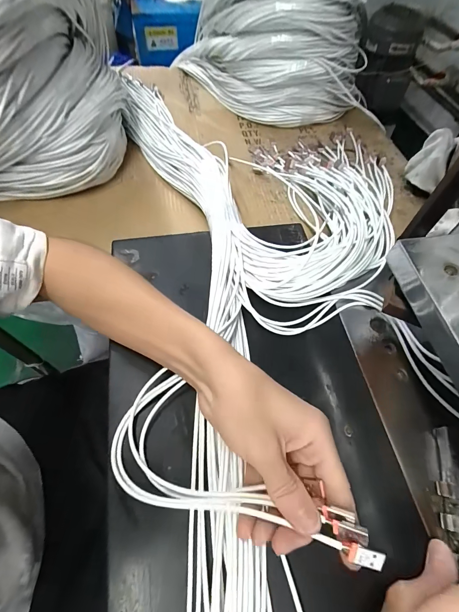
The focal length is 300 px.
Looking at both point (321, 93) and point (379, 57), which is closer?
point (321, 93)

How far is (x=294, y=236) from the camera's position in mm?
403

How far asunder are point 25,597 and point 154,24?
4.120 ft

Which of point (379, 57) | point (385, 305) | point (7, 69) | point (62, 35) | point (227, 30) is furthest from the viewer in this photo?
point (379, 57)

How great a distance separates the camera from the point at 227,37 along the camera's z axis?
54.2 cm

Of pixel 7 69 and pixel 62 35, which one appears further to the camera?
pixel 62 35

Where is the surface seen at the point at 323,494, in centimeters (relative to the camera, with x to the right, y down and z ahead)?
(6.4, 13.0, 19.7)

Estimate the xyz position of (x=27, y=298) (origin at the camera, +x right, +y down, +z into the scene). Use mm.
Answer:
(-202, -6, 303)

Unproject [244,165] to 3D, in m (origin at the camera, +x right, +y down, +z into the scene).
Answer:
(0.026, -0.237, 0.512)

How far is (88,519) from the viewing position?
43.4 cm

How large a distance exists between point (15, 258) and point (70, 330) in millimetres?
802

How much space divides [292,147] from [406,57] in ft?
3.457

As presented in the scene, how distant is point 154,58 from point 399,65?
97.7cm

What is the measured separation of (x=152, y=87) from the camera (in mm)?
689

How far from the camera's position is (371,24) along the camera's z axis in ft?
3.625

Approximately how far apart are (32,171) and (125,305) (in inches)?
12.49

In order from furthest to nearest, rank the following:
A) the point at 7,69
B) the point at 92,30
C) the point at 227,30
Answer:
the point at 227,30, the point at 92,30, the point at 7,69

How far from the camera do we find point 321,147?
0.562 metres

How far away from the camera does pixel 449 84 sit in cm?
167.8

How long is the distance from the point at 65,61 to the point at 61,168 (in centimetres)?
13.8

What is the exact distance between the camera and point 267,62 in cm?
51.5

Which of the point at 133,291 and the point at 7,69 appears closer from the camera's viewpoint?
the point at 133,291

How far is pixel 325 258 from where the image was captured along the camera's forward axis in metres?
0.331
